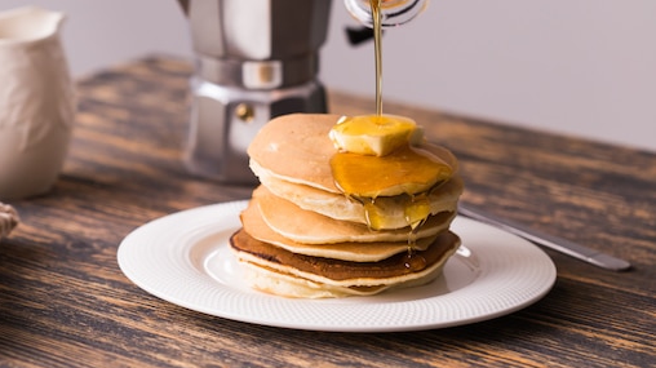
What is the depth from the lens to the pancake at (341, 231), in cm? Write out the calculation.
Edge pixels: (252, 192), (453, 220)
True size across the view ~ 9.4 cm
Apparent size = sqrt((453 - 252)**2 + (220 - 192)**2) = 203 px
Focal length ~ 1880 px
Depth = focal length * true size / apparent size = 1880 * 9.4 / 203 = 87.1 cm
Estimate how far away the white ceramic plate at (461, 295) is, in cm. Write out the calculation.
Edge pixels: (116, 248), (553, 287)
True size across the view ~ 20.7 cm
Apparent size = sqrt((553 - 116)**2 + (287 - 248)**2) = 439 px
Depth = focal length * true size / apparent size = 1880 * 20.7 / 439 = 88.6 cm
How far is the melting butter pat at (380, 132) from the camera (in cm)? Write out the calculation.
Edge pixels: (328, 136), (420, 133)
True size across the view ~ 4.3 cm
Apparent size = sqrt((420 - 328)**2 + (136 - 133)**2) = 92 px
Depth = focal length * true size / apparent size = 1880 * 4.3 / 92 = 87.9 cm
